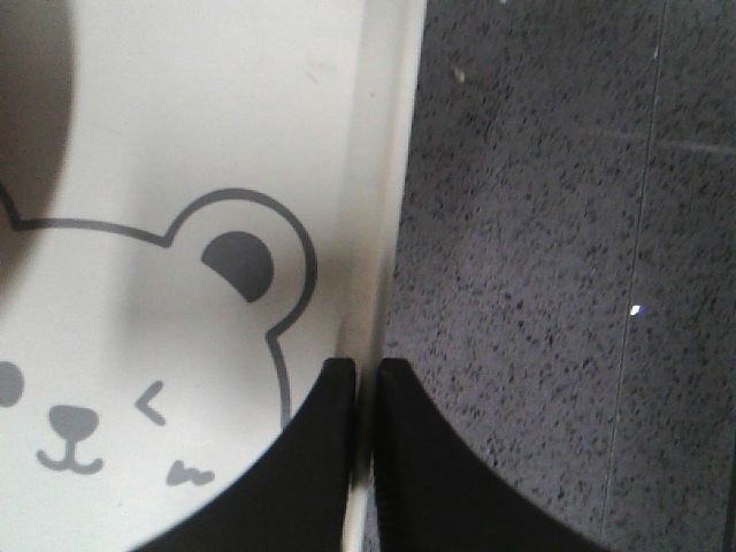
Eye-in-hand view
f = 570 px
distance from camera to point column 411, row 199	27.0 centimetres
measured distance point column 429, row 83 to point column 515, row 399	15.4 centimetres
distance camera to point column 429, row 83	27.4 centimetres
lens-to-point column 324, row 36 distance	14.3 centimetres
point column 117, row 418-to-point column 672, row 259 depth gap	12.5 centimetres
